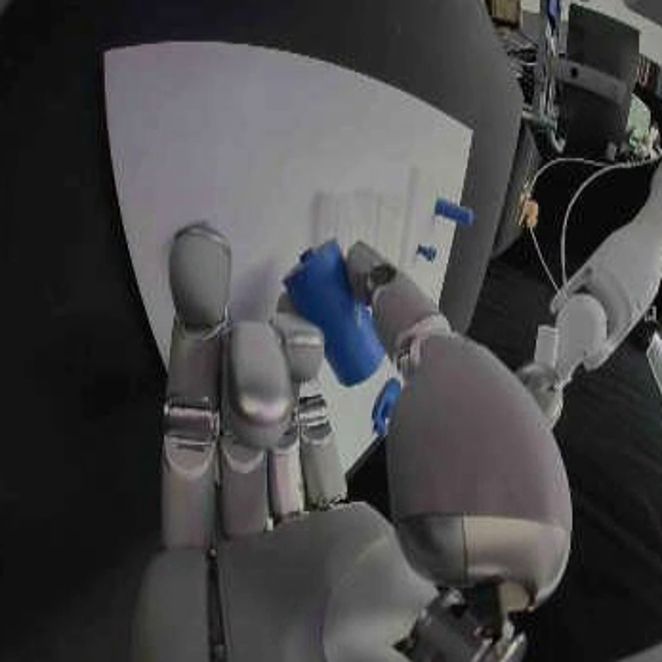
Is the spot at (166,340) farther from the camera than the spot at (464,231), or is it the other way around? spot at (464,231)
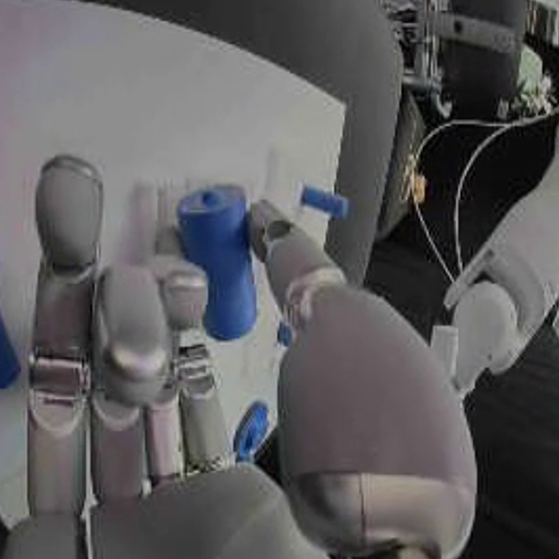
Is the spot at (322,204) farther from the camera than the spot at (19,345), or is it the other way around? spot at (322,204)
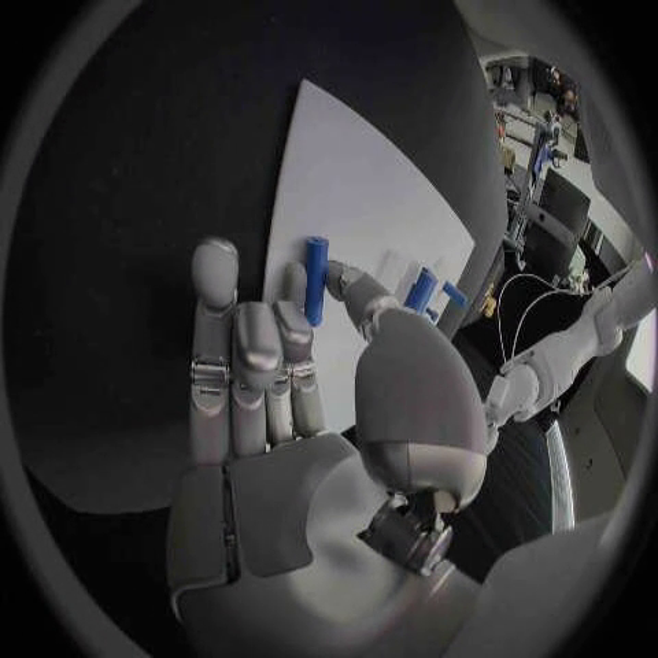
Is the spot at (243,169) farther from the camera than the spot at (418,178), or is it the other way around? spot at (418,178)
